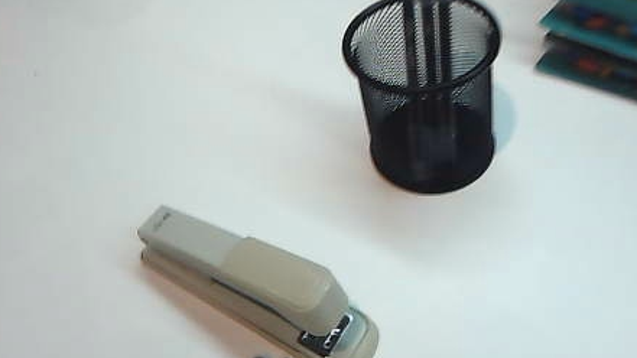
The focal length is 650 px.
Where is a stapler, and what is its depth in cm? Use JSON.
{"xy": [282, 295], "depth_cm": 32.6}
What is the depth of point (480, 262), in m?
0.380
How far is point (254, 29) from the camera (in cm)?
57.2
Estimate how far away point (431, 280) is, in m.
0.378
